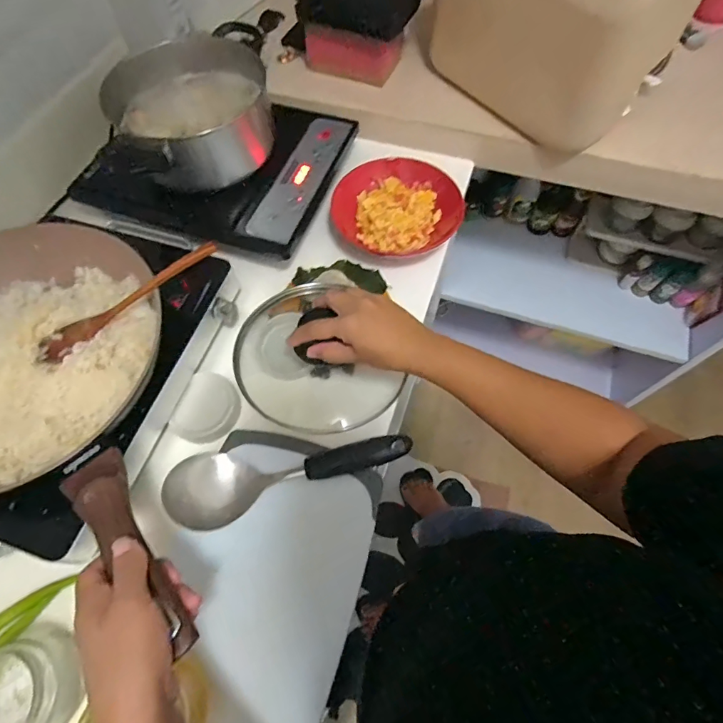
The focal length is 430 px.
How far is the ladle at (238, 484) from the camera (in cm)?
44.8
